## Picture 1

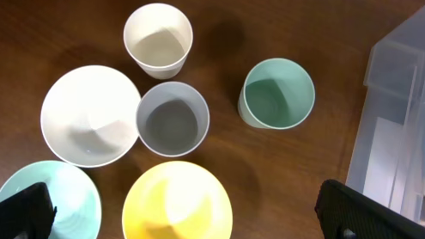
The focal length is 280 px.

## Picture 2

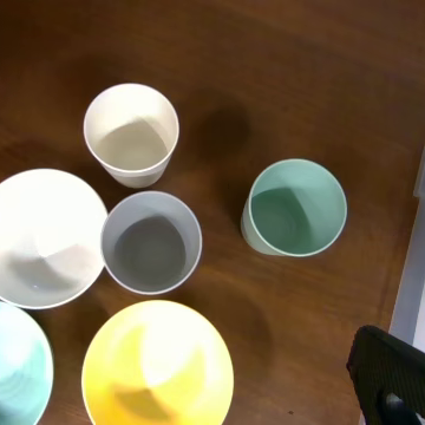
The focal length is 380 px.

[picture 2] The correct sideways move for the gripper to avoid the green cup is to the left.
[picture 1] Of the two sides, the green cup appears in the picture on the right.
